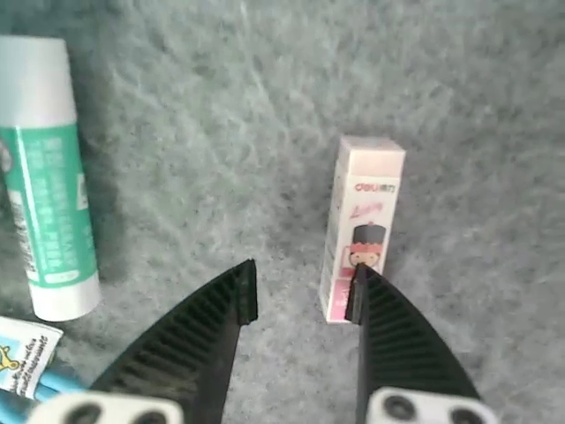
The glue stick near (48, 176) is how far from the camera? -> 0.110 m.
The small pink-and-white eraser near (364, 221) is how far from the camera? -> 0.118 m.
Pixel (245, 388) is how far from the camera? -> 0.158 m.
